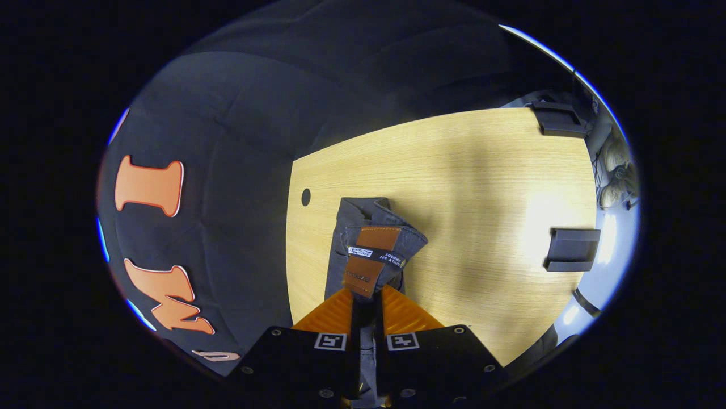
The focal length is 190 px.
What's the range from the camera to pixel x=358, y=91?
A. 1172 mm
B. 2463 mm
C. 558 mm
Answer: C
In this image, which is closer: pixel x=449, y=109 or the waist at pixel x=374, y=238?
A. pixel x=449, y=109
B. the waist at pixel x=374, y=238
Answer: B
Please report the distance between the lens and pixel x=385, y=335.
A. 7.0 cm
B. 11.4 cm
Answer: A
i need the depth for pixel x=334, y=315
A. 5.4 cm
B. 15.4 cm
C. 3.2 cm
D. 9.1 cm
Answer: D
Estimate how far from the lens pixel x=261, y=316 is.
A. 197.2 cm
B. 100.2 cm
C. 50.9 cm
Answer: C
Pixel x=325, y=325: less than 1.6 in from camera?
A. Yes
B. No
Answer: B
